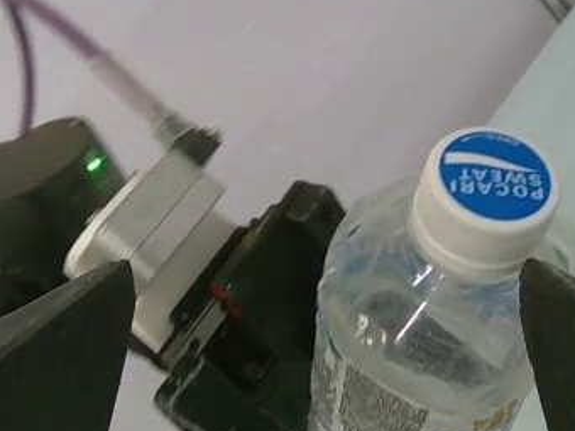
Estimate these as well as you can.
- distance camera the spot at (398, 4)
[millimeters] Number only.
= 884
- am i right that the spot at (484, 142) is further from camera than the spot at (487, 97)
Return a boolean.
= false
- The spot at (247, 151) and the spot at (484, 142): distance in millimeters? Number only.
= 731
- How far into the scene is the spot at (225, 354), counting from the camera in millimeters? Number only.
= 280
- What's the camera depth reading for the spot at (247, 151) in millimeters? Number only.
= 870
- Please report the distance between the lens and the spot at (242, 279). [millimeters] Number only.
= 265
